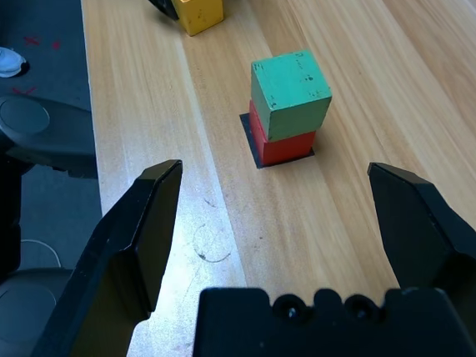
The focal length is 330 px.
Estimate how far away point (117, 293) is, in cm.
7.7
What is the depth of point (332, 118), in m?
0.284
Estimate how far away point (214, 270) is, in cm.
22.7
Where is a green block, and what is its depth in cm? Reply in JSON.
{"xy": [290, 90], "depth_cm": 20.5}
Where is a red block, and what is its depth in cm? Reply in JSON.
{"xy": [294, 148], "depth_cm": 24.9}
